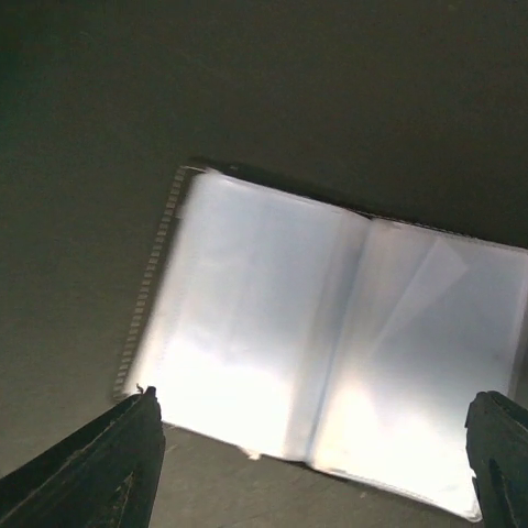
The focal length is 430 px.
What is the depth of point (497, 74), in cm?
17.4
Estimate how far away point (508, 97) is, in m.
0.173
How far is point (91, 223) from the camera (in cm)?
18.5
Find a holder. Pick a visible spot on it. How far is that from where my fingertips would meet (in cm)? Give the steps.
Where the fingertips would meet: at (314, 415), depth ≈ 9.6 cm
Holder: at (341, 341), depth ≈ 16.7 cm
Forward = object depth − fingertip depth = 16.7 − 9.6 = 7.1 cm
Right of the fingertips ≈ 1.2 cm
Down from the fingertips ≈ -0.4 cm
Distance = √(forward² + right² + down²) = √(7.1² + 1.2² + (-0.4)²) = 7.2 cm
